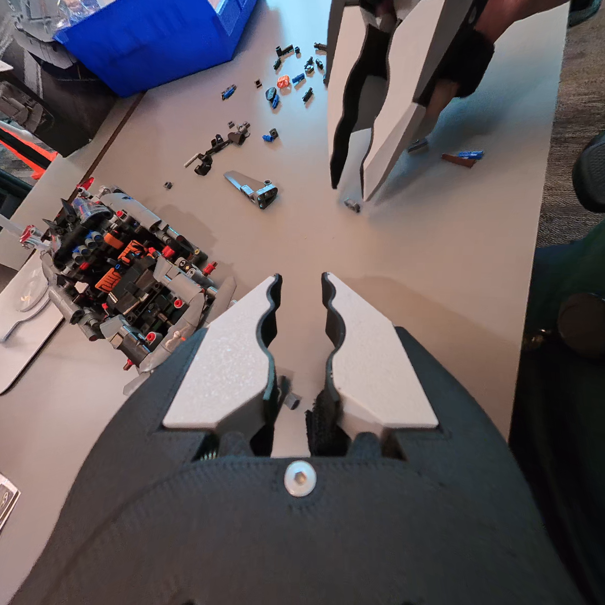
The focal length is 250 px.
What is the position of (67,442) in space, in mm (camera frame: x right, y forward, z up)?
(-212, 229, -126)

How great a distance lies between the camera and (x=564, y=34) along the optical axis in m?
0.204

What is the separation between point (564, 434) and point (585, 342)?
4.6 cm

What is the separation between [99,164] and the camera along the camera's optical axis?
1.375ft

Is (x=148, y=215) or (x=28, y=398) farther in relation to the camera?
(x=28, y=398)

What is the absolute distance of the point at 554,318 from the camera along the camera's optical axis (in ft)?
0.464

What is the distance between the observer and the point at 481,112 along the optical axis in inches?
8.08

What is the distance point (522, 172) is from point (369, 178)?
105 mm

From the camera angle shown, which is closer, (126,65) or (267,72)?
(267,72)

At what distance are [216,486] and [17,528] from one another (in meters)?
0.320

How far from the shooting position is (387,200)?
0.677 ft

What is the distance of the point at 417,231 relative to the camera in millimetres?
188

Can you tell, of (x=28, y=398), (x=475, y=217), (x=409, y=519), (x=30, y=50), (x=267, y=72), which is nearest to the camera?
(x=409, y=519)

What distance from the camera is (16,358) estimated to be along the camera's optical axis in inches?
11.65

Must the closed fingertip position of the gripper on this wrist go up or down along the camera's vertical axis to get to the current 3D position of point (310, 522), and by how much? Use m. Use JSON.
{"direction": "down", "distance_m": 0.053}

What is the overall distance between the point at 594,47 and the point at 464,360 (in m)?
1.720

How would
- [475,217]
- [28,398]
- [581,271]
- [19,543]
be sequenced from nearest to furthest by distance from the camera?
[581,271], [475,217], [19,543], [28,398]

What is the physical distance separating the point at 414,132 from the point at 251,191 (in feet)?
0.510

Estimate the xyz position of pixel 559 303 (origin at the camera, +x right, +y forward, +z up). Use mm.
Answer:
(143, 141, 0)

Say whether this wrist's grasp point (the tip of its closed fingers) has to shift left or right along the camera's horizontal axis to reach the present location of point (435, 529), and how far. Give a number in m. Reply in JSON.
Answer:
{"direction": "right", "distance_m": 0.022}

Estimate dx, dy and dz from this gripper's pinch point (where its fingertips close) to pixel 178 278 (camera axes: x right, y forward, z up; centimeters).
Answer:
(-9.3, 3.9, 0.3)

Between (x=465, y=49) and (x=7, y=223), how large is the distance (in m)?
0.491

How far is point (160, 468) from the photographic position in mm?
54

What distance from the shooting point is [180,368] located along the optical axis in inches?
3.05

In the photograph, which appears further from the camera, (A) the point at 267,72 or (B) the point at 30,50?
(B) the point at 30,50

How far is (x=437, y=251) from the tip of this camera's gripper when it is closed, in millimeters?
100

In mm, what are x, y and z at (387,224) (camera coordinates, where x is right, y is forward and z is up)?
(66, 198, 61)
